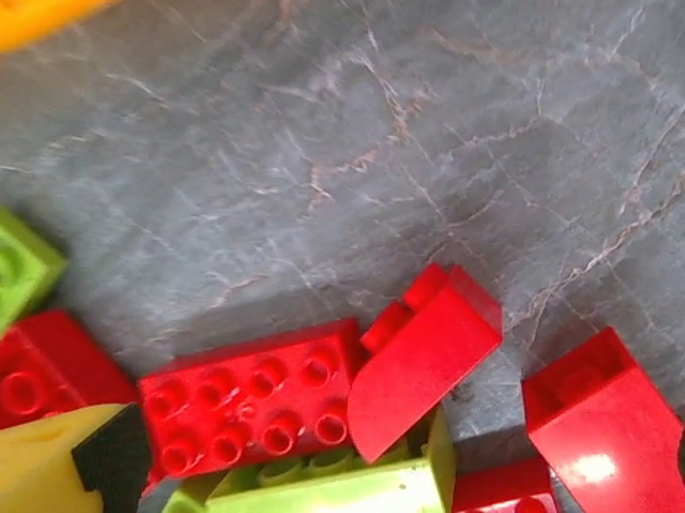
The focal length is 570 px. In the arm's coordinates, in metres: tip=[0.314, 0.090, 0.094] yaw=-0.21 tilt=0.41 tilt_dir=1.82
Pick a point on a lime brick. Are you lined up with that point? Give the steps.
Lime brick: at (332, 499)
Spot straight below the gripper: (449, 344)
Offset right in the image ≈ -0.031 m
Offset up in the image ≈ -0.042 m
Image right, in the arm's axes = (cos(yaw), sin(yaw)) = (cos(-0.21), sin(-0.21)) = (0.978, -0.208)
Image up, in the arm's axes = (-sin(yaw), cos(yaw)) = (0.208, 0.978)
Move = offset right * image right + offset up * image up = -0.031 * (0.978, -0.208) + (-0.042) * (0.208, 0.978) = (-0.039, -0.035) m
New position = tip + move = (0.314, 0.090) + (-0.039, -0.035) = (0.275, 0.055) m
Length of the move = sqrt((-0.039)^2 + (-0.035)^2) = 0.052 m
Lined up (within 0.02 m)? 0.052 >= 0.02, so no
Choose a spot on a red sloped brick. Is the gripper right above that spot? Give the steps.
Red sloped brick: at (427, 360)
Spot straight below the gripper: (449, 344)
Offset right in the image ≈ -0.005 m
Offset up in the image ≈ -0.004 m
Image right, in the arm's axes = (cos(yaw), sin(yaw)) = (cos(-0.21), sin(-0.21)) = (0.978, -0.208)
Image up, in the arm's axes = (-sin(yaw), cos(yaw)) = (0.208, 0.978)
Move = offset right * image right + offset up * image up = -0.005 * (0.978, -0.208) + (-0.004) * (0.208, 0.978) = (-0.006, -0.003) m
New position = tip + move = (0.314, 0.090) + (-0.006, -0.003) = (0.308, 0.087) m
Length of the move = sqrt((-0.006)^2 + (-0.003)^2) = 0.007 m
Lined up (within 0.02 m)? 0.007 < 0.02, so yes
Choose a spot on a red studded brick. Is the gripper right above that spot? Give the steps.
Red studded brick: at (244, 404)
Spot straight below the gripper: (449, 344)
Offset right in the image ≈ -0.060 m
Offset up in the image ≈ -0.024 m
Image right, in the arm's axes = (cos(yaw), sin(yaw)) = (cos(-0.21), sin(-0.21)) = (0.978, -0.208)
Image up, in the arm's axes = (-sin(yaw), cos(yaw)) = (0.208, 0.978)
Move = offset right * image right + offset up * image up = -0.060 * (0.978, -0.208) + (-0.024) * (0.208, 0.978) = (-0.064, -0.011) m
New position = tip + move = (0.314, 0.090) + (-0.064, -0.011) = (0.250, 0.079) m
Length of the move = sqrt((-0.064)^2 + (-0.011)^2) = 0.065 m
Lined up (within 0.02 m)? 0.065 >= 0.02, so no
